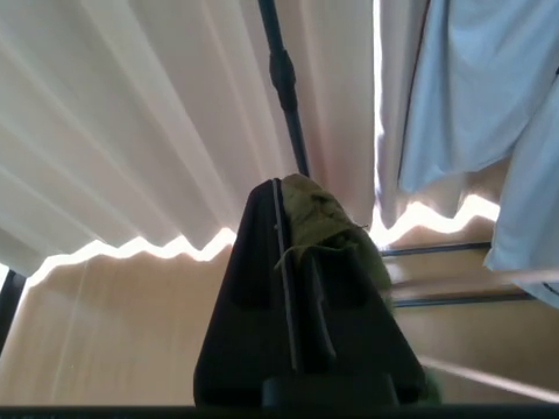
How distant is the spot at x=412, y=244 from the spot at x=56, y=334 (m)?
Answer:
Just about 1.328 metres.
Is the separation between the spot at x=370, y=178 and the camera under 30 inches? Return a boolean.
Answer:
false
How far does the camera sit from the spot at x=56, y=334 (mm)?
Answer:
Estimated at 1406 millimetres.
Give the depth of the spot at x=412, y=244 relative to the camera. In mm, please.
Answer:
Its depth is about 1236 millimetres.
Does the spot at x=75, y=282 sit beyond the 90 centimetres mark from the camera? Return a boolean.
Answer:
true
